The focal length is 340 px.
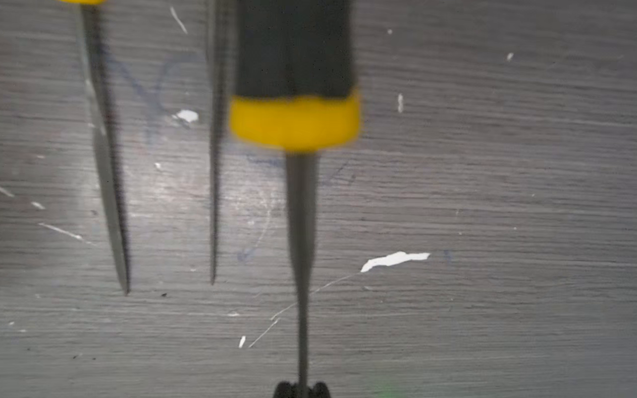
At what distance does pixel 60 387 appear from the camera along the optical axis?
0.594ft

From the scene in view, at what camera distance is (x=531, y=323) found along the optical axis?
0.20 metres

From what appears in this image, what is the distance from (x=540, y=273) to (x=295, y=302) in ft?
0.42

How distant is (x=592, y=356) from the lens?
0.21 meters

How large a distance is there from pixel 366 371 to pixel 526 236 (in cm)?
11.2

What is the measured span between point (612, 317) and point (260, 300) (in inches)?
7.97

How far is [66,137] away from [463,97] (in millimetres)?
149

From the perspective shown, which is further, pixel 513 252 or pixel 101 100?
pixel 513 252

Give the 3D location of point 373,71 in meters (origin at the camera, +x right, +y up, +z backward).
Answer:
(0.020, 0.043, -0.124)

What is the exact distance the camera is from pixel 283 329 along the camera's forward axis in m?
0.18

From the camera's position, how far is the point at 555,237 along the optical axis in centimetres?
16.8

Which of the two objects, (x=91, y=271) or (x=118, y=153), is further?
(x=91, y=271)

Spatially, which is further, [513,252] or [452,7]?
[513,252]

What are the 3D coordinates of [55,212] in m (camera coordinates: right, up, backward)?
(-0.107, -0.005, -0.135)

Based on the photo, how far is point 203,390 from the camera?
194 millimetres

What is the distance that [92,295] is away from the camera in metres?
0.16

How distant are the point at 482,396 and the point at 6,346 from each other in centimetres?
27.5

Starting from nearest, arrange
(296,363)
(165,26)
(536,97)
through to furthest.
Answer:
(165,26) → (536,97) → (296,363)

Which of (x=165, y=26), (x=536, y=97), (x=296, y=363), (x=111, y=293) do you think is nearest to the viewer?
(x=165, y=26)

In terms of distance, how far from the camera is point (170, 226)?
14.4 centimetres

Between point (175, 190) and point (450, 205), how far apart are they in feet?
0.39

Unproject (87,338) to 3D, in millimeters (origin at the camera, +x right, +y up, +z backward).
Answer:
(-117, -66, -167)

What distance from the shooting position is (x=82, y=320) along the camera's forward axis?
162 millimetres
